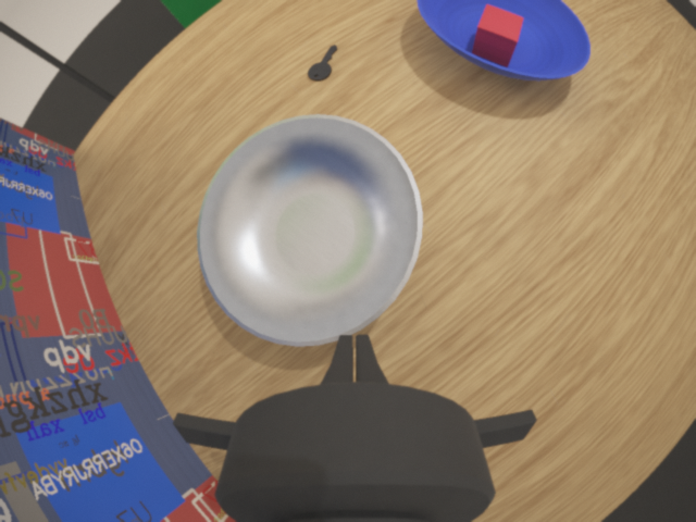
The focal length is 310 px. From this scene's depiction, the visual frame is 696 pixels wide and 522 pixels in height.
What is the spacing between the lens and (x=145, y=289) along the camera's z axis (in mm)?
272

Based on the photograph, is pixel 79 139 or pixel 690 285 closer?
pixel 690 285

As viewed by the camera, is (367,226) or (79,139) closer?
(367,226)

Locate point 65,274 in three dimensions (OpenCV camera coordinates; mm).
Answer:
(-305, 15, 231)

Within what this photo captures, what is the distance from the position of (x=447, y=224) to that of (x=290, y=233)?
12.4 centimetres

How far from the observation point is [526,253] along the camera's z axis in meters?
0.212

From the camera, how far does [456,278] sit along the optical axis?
22.1cm

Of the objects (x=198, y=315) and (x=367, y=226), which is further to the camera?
(x=198, y=315)

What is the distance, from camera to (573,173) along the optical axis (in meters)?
0.210

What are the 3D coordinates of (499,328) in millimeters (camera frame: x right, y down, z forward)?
(116, 52, 211)

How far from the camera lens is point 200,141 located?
27.8 centimetres

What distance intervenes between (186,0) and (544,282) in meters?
2.127

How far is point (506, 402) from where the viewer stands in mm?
202

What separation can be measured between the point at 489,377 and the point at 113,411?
324 mm

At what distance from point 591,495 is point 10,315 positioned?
56.1 cm

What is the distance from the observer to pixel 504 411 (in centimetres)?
20.2

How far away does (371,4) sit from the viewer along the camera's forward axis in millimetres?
263
